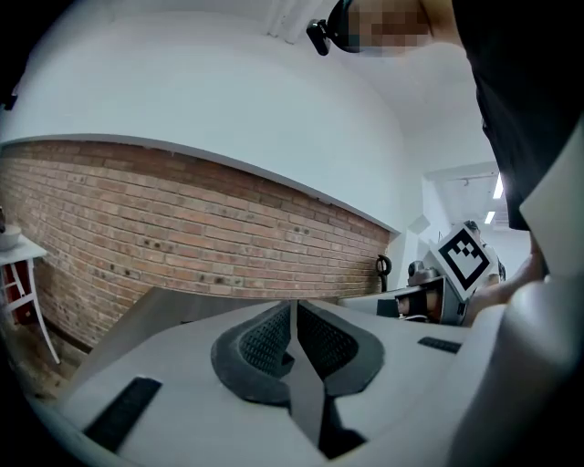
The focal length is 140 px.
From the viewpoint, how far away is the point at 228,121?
50.9 centimetres

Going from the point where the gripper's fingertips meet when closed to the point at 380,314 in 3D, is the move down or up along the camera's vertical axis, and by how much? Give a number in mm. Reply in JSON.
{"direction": "down", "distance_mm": 33}

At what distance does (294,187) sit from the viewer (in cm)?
75.6

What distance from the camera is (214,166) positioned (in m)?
0.618

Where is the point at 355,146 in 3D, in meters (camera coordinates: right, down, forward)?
(0.470, -0.653, 0.881)

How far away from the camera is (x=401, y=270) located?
3.767 feet

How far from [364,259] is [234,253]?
3.529ft

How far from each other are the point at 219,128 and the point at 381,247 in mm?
1620

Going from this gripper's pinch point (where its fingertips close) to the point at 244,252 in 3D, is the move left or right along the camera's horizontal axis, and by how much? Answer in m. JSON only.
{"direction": "left", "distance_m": 0.265}

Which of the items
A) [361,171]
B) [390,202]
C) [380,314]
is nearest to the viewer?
[380,314]

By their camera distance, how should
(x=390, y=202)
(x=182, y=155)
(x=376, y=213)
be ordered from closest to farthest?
(x=182, y=155) → (x=376, y=213) → (x=390, y=202)

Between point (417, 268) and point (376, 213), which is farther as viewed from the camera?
point (376, 213)

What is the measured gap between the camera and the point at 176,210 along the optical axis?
548mm

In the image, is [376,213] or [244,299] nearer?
[244,299]

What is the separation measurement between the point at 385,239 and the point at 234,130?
159.1 centimetres

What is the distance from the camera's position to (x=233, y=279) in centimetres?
67.8

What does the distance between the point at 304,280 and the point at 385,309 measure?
791 millimetres

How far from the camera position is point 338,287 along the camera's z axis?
3.350 ft

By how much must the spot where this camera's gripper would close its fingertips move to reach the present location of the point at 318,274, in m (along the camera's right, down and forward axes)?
(0.168, 0.230, 0.812)

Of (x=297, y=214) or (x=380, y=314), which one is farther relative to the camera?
(x=297, y=214)

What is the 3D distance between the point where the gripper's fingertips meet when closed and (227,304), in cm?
65.7

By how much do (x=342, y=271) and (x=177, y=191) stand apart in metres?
1.185

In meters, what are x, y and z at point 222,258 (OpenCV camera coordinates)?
(-0.359, 0.130, 0.653)

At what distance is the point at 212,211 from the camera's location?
2.055 feet

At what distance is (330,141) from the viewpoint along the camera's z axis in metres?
0.773

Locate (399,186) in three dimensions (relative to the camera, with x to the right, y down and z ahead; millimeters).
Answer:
(1125, -494, 1202)

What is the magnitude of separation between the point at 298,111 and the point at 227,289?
1100mm
